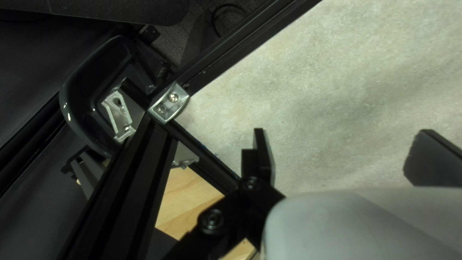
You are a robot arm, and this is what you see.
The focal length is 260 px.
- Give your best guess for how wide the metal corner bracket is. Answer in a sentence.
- It's about 20 mm across.
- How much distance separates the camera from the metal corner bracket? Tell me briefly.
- About 227 mm.
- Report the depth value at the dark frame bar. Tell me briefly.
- Close to 162 mm.
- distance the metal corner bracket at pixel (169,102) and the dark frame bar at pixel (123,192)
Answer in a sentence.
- I get 92 mm.
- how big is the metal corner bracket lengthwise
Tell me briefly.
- Approximately 35 mm.
